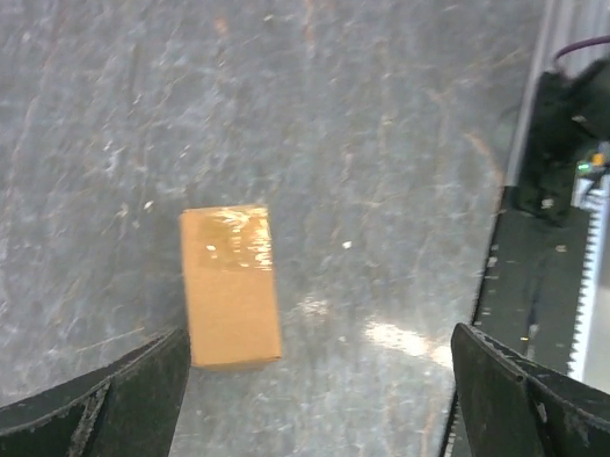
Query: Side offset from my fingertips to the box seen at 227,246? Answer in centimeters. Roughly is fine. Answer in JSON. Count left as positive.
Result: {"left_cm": 6}
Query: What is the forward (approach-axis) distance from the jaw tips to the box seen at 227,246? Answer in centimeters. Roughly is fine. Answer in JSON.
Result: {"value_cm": 10}
